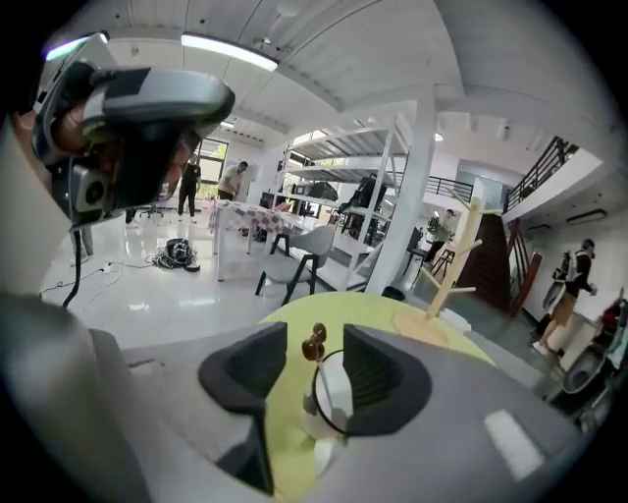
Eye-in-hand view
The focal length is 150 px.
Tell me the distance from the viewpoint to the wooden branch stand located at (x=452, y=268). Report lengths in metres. 0.25 metres.
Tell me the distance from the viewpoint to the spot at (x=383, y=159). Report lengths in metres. 1.09 metres.
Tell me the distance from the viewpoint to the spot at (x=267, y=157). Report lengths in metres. 4.69 metres.
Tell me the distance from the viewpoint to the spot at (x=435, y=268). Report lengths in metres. 2.97 metres.
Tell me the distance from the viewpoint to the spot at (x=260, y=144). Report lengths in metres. 4.32 metres.
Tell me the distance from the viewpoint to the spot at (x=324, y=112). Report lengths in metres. 2.10 metres.
